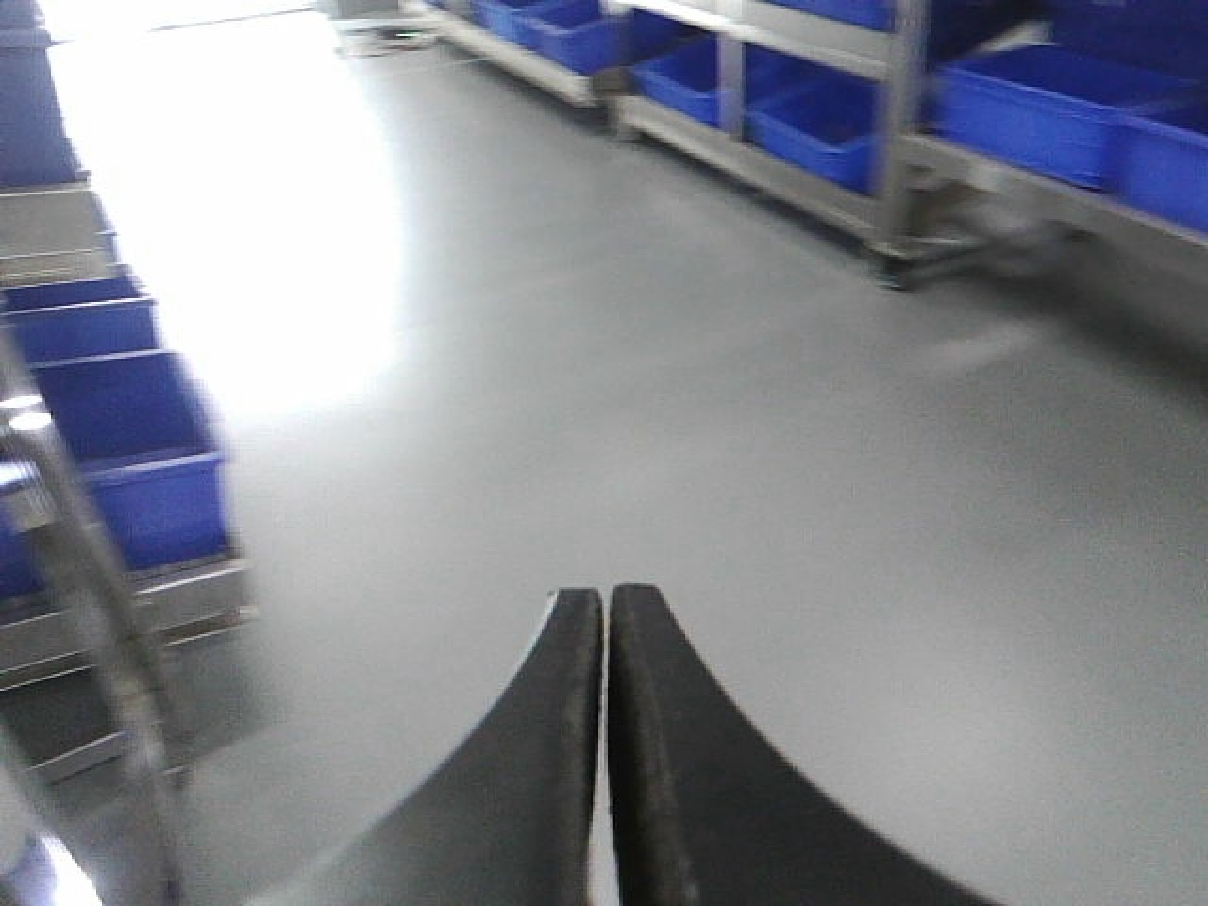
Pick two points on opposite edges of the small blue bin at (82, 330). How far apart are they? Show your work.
Actual size: about 8.2 cm
Opposite edges: (79, 305), (85, 355)
Size in the image = sqrt((85 - 79)^2 + (355 - 305)^2) = 50 px
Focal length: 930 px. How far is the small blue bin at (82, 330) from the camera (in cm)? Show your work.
Depth = focal length * actual size / size in the image = 930 * 8.2 / 50 = 152.5 cm
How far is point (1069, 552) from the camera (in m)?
1.568
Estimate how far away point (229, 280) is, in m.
2.563
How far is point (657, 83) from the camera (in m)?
3.153
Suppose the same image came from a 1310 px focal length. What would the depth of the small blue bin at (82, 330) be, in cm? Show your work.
Depth = focal length * actual size / size in the image = 1310 * 8.2 / 50 = 214.8 cm
